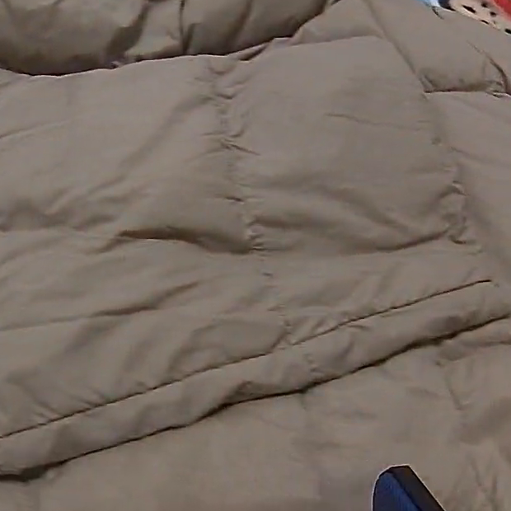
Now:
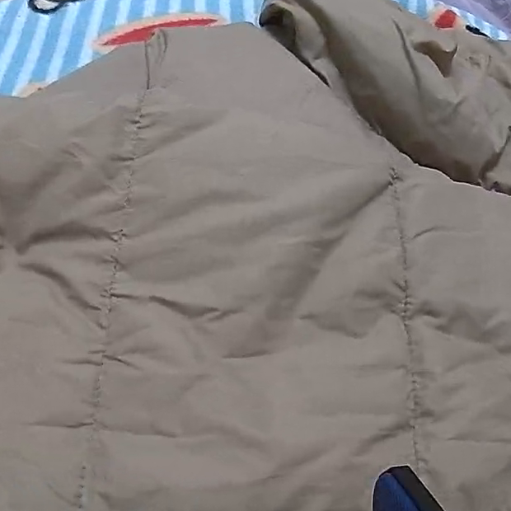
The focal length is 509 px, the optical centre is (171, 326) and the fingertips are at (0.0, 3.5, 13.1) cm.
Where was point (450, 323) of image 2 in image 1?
[10, 220]
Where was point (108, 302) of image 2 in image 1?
out of view
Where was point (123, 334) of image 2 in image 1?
out of view
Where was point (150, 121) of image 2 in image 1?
out of view
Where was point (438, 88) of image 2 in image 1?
[33, 0]
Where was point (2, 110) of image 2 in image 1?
out of view
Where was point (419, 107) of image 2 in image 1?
[15, 26]
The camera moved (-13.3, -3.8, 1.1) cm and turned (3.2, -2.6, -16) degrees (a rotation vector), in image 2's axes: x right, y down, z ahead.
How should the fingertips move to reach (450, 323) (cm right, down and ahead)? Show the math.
In image 1: (10, 220)
Lens distortion: too large to triangulate
Depth ≈ 15.5 cm
Right of the camera ≈ 9.5 cm
Down from the camera ≈ -0.1 cm
From the fingertips = (right, down, depth) − fingertips = (9.5, -0.1, 15.5) − (0.0, 3.5, 13.1) = (9.5, -3.6, 2.4) cm
If I closed now, would that point be between the fingertips? no
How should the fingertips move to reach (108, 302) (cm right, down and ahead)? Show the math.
In image 1: out of view, so can't triangulate
Depth ≈ 15.2 cm
Right of the camera = (x − centre x) × depth / focal length = (108 − 171) × 15.2 / 509 = -1.9 cm
Down from the camera = (y − centre y) × depth / focal length = (302 − 326) × 15.2 / 509 = -0.7 cm
From the fingertips = (right, down, depth) − fingertips = (-1.9, -0.7, 15.2) − (0.0, 3.5, 13.1) = (-1.9, -4.2, 2.1) cm
If I closed now, would that point be between the fingertips? no
